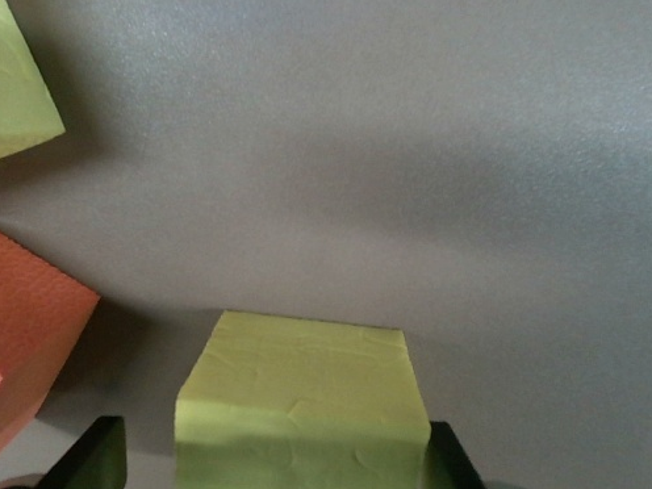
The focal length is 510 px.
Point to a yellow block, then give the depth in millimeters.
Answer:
(299, 441), 127 millimeters

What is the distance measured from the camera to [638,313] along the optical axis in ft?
0.592

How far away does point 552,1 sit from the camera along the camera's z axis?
0.510 feet

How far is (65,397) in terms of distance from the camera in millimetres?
191

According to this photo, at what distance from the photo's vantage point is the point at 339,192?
17.0 centimetres

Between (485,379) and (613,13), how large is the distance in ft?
0.412

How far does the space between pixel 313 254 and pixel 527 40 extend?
9.5 cm

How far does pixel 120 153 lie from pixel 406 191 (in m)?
0.096

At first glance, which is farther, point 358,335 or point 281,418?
point 358,335

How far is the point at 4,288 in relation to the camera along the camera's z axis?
0.501 ft

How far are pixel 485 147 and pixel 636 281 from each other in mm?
71

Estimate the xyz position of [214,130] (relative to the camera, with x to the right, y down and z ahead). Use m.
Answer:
(-0.036, -0.037, 0.165)

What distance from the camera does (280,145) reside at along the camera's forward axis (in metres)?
0.166

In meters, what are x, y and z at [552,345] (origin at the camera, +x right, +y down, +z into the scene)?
(0.081, 0.036, 0.184)

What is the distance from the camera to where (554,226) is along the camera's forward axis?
0.173 m

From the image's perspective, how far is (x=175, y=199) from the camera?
17.1 centimetres

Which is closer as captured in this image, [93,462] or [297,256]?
[93,462]

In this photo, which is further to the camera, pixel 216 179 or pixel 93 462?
pixel 216 179
